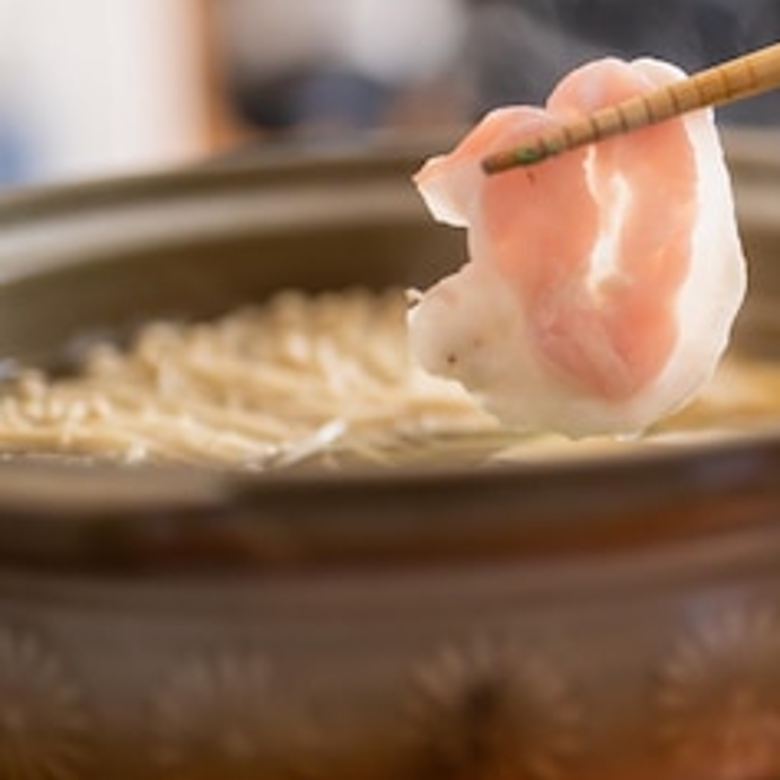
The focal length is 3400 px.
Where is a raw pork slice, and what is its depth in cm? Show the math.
Position in the image: (584, 264)
Edge pixels: (524, 426), (659, 60)
Apparent span = √((659 - 524)² + (426 - 60)²) = 390 px
True span ≈ 7.6 cm
Distance from the camera = focal length · true span / apparent span = 3400 · 7.6 / 390 = 66.3 cm
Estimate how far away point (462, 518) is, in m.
0.558
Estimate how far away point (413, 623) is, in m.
0.568
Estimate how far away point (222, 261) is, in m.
0.801
